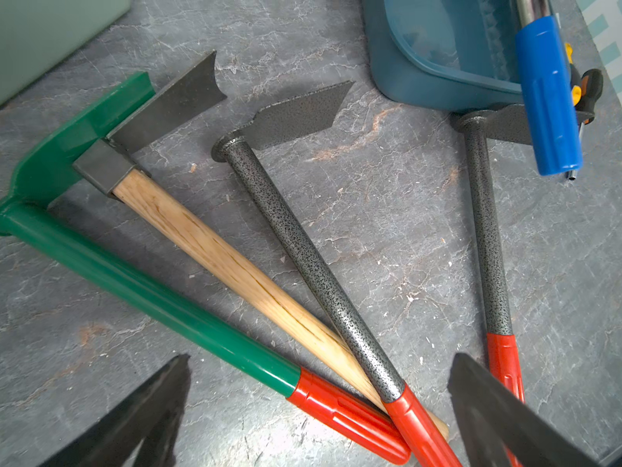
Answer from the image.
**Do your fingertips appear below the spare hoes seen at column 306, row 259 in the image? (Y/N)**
Y.

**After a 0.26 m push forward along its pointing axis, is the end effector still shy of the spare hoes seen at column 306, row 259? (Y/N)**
N

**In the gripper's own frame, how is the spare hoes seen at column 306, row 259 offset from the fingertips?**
It's 0.009 m to the left, 0.025 m down and 0.109 m forward in the gripper's frame.

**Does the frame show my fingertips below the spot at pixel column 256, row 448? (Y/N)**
N.

